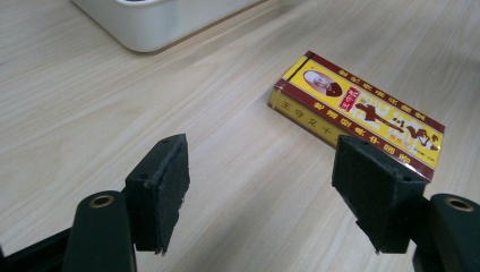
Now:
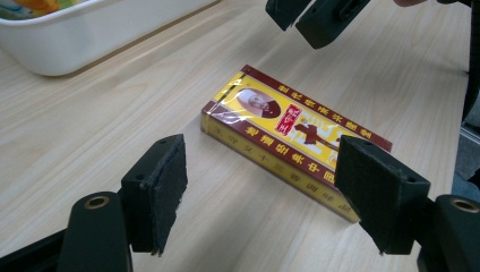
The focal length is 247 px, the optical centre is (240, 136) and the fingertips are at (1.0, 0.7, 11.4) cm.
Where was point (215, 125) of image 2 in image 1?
[285, 99]
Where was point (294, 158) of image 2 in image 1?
[357, 130]
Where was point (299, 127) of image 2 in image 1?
[359, 106]
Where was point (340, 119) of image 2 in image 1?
[395, 102]
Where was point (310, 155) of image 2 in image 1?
[371, 130]
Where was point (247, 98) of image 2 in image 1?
[312, 78]
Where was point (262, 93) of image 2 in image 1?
[324, 75]
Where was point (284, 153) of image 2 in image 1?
[348, 126]
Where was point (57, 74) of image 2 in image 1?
[145, 50]
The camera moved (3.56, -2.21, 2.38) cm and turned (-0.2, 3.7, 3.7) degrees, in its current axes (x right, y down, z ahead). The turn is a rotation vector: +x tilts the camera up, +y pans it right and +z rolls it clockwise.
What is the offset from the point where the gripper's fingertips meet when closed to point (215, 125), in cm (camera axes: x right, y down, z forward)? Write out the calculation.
Match in image 1: (285, 99)
Lens distortion: small
Without the rotation = (285, 99) rotated by (0.2, -3.7, -3.7) degrees = (266, 96)
Parallax in x = 266 − 215 = 51 px
Pixels from centre = 266 − 240 = 26 px
Depth = (focal length × move right − pixels from centre × move ahead) ÷ parallax = (247 × 3.56 − 26 × 2.38) ÷ 51 = (879.32 − 61.88) ÷ 51 = 817.44 ÷ 51 = 16.0 cm
Right of the camera = (x − centre x) × depth ÷ focal length = (215 − 240) × 16.0 ÷ 247 = -1.6 cm
Down from the camera = (y − centre y) × depth ÷ focal length = (125 − 136) × 16.0 ÷ 247 = -0.7 cm
From the fingertips = (right, down, depth) − fingertips = (-1.6, -0.7, 16.0) − (1.0, 0.7, 11.4) = (-2.6, -1.4, 4.6) cm
Is that point where the fingertips would close? no
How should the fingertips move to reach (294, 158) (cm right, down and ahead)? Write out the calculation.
Match in image 1: (357, 130)
Lens distortion: small
Without the rotation = (357, 130) rotated by (0.2, -3.7, -3.7) degrees = (337, 122)
Parallax in x = 337 − 294 = 43 px
Pixels from centre = 337 − 240 = 97 px
Depth = (focal length × move right − pixels from centre × move ahead) ÷ parallax = (247 × 3.56 − 97 × 2.38) ÷ 43 = (879.32 − 230.86) ÷ 43 = 648.46 ÷ 43 = 15.1 cm
Right of the camera = (x − centre x) × depth ÷ focal length = (294 − 240) × 15.1 ÷ 247 = 3.3 cm
Down from the camera = (y − centre y) × depth ÷ focal length = (158 − 136) × 15.1 ÷ 247 = 1.3 cm
From the fingertips = (right, down, depth) − fingertips = (3.3, 1.3, 15.1) − (1.0, 0.7, 11.4) = (2.3, 0.6, 3.7) cm
Is that point where the fingertips would close? no
